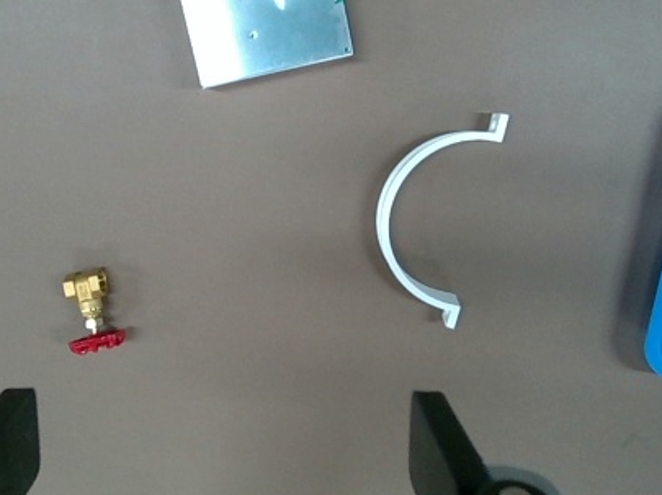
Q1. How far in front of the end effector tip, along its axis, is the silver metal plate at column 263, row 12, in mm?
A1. 377

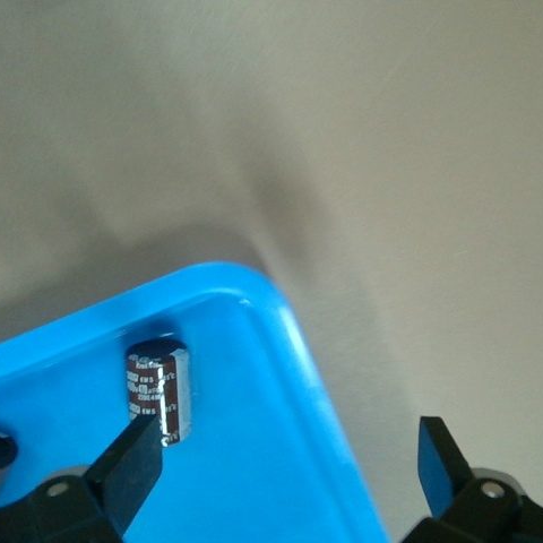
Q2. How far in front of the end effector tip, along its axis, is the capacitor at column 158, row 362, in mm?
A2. 41

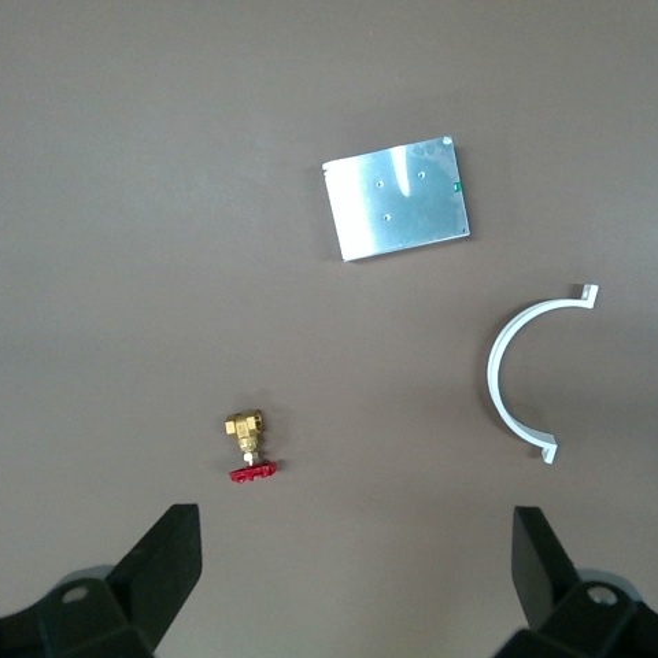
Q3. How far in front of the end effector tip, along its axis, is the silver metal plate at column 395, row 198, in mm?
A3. 382

